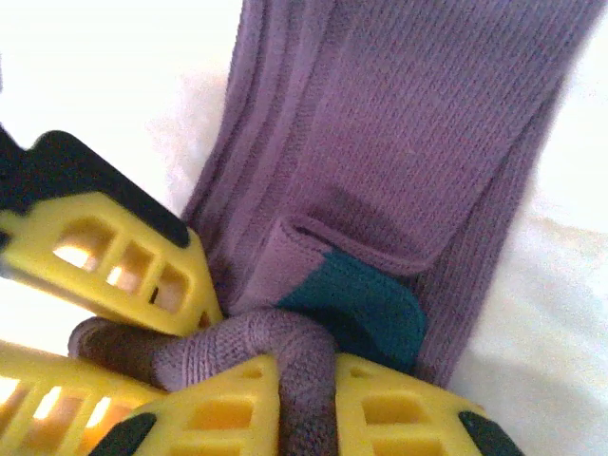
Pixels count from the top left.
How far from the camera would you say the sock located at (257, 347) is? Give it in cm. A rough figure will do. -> I'd estimate 8 centimeters.
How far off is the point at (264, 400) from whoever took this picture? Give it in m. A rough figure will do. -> Looks like 0.07 meters.
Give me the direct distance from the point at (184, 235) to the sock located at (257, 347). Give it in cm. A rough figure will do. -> About 3 centimeters apart.
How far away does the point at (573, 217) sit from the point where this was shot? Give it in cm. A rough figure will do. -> Looks like 8 centimeters.
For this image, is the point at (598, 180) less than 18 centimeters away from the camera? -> Yes
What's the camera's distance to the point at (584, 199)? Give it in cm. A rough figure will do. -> The depth is 7 centimeters.
